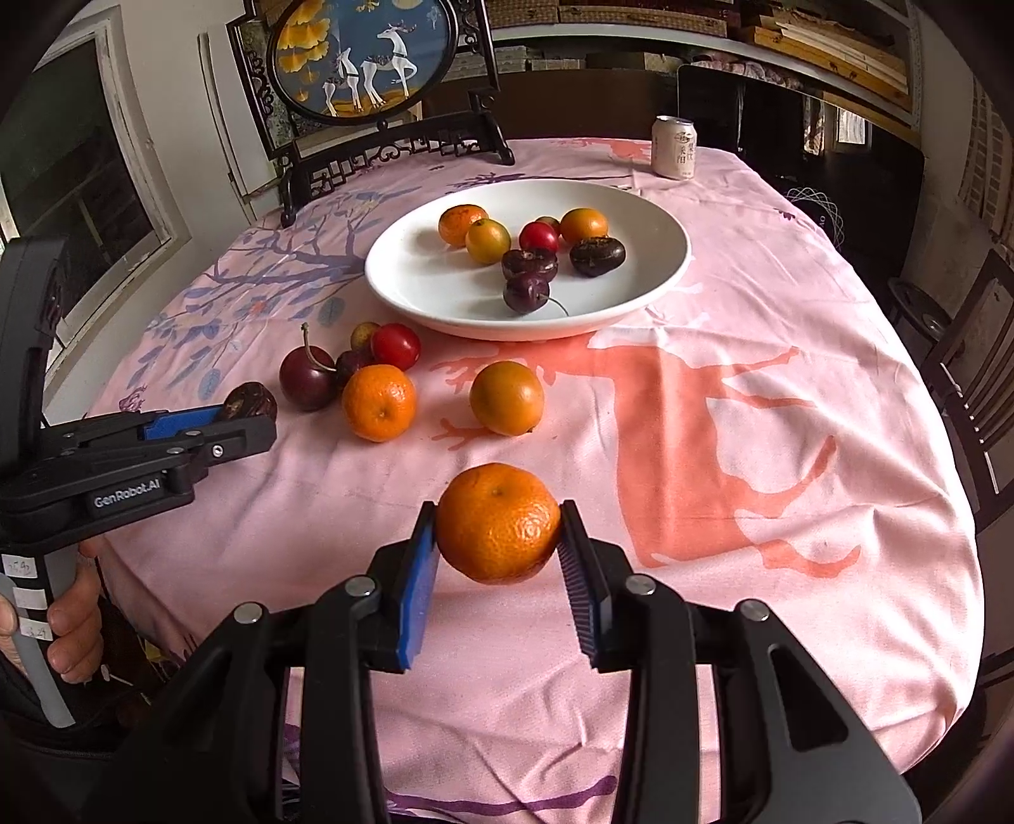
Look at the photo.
Between the mandarin near column 498, row 521 and the plate near column 412, row 286, what's closest to the camera?
[A] the plate
[B] the mandarin
[B]
Do you know how wide the mandarin near column 498, row 521 is?
[A] 0.8cm
[B] 1.7cm
[C] 3.6cm
[D] 0.4cm
[C]
